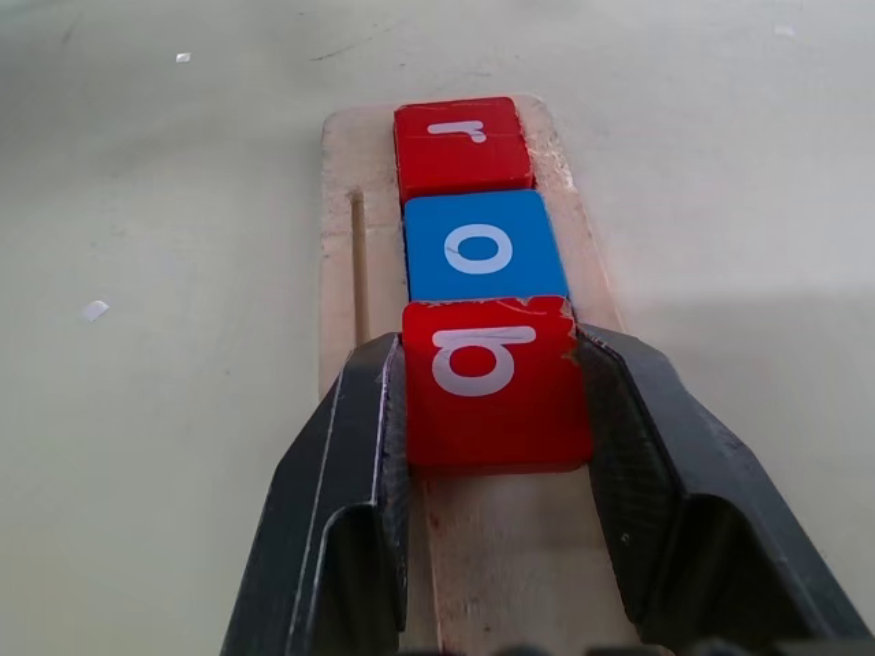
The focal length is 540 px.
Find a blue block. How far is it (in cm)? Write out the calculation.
Pixel: (475, 245)
Opposite edges: (408, 251), (554, 242)
Size in the image = √((554 − 408)² + (251 − 242)²) = 146 px
True size ≈ 2.9 cm
Depth = focal length × true size / size in the image = 540 × 2.9 / 146 = 10.7 cm
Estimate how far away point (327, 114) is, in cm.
15.3
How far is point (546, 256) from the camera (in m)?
0.11
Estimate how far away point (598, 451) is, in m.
0.08
